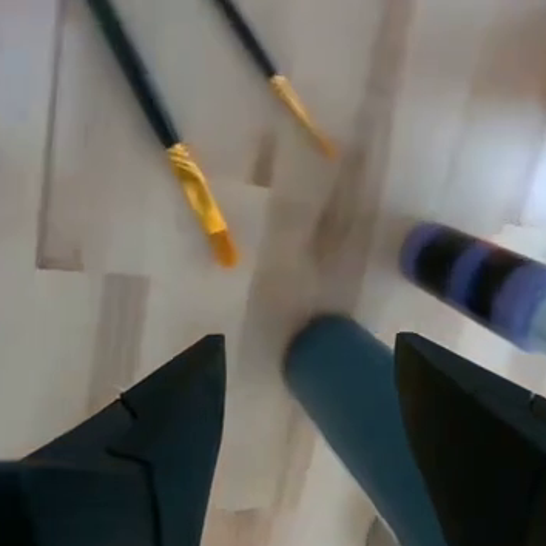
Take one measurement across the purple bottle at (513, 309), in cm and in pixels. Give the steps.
Real size ~ 3.1 cm
Opposite edges: (503, 336), (534, 261)
Apparent size = sqrt((534 - 503)**2 + (336 - 261)**2) = 81 px
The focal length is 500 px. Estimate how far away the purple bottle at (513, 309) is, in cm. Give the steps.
Distance from the camera = focal length * real size / apparent size = 500 * 3.1 / 81 = 19.1 cm
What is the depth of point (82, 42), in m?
0.170
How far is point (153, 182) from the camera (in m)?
0.194
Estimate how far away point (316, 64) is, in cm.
20.2
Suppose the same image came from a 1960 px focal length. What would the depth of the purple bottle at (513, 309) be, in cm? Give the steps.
Distance from the camera = focal length * real size / apparent size = 1960 * 3.1 / 81 = 75.0 cm
